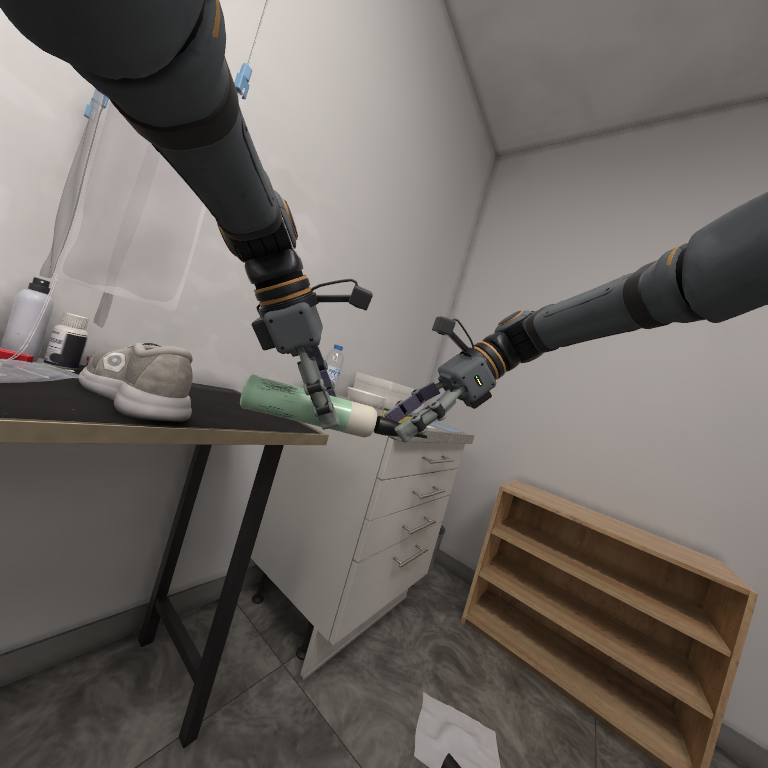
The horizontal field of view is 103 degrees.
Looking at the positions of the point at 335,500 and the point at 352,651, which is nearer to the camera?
the point at 335,500

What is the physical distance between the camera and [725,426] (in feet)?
3.941

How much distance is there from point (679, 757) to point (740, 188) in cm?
212.1

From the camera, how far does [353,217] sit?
1175 mm

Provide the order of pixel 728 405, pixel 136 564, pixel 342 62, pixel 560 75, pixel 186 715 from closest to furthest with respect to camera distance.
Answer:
pixel 186 715 < pixel 136 564 < pixel 342 62 < pixel 728 405 < pixel 560 75

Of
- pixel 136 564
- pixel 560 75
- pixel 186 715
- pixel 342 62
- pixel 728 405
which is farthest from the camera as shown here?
pixel 560 75

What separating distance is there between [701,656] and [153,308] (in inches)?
80.41

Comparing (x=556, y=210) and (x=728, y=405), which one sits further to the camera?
(x=556, y=210)

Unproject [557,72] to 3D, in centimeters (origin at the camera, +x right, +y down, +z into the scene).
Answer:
(82.1, -147.4, 142.9)

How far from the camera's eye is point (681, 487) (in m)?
1.241

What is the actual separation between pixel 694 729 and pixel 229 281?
6.606 feet

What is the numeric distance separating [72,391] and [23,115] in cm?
52.4

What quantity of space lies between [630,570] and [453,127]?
222.1cm

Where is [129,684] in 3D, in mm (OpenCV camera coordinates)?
(-636, 751, 755)

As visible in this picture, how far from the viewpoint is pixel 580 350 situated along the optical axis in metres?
1.525

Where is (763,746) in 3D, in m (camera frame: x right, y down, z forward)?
(1.289, 1.232, 1.026)

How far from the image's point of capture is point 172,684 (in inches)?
30.75

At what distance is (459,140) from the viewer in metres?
1.619

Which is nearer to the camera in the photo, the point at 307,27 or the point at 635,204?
the point at 307,27

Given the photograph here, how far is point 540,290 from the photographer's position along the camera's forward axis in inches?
66.25

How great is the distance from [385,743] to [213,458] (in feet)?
2.967

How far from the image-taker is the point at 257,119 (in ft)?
2.742

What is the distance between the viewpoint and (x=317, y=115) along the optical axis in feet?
3.176
